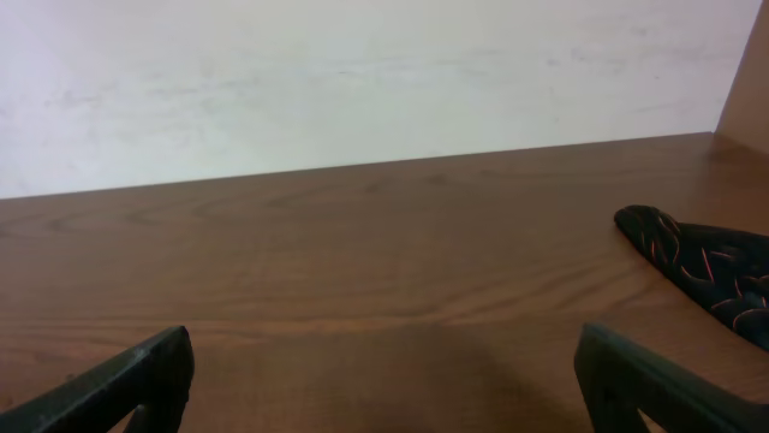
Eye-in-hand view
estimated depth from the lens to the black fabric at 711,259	34.2 centimeters
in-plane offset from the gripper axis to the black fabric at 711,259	Right by 29.2 centimeters, down by 10.7 centimeters
